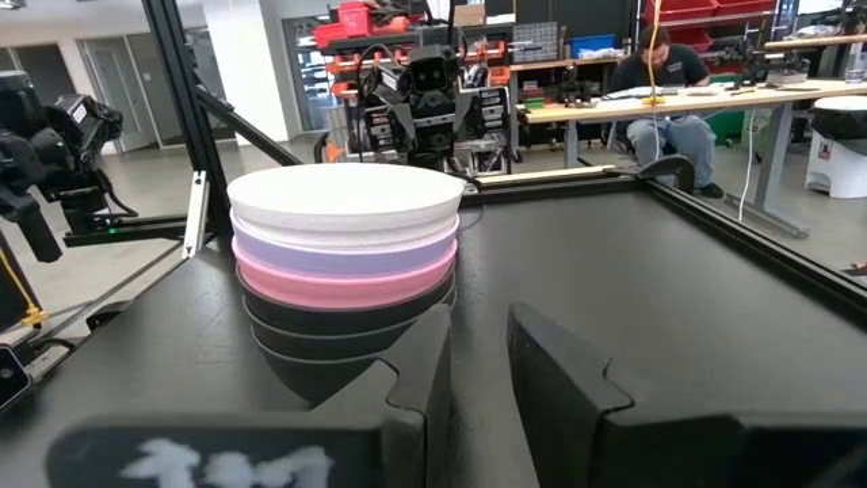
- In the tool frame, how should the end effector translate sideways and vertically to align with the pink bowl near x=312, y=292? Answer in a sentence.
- Shift 7.9 centimeters left and 5.4 centimeters down.
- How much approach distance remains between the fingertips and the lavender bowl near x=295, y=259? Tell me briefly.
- 12.3 centimeters.
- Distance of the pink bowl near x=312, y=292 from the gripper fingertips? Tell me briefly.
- About 15.8 centimeters.
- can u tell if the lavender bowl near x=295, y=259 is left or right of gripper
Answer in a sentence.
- I'm going with left.
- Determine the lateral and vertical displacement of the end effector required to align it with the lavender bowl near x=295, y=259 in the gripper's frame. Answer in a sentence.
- You'd move 8.5 centimeters left and 3.3 centimeters down.
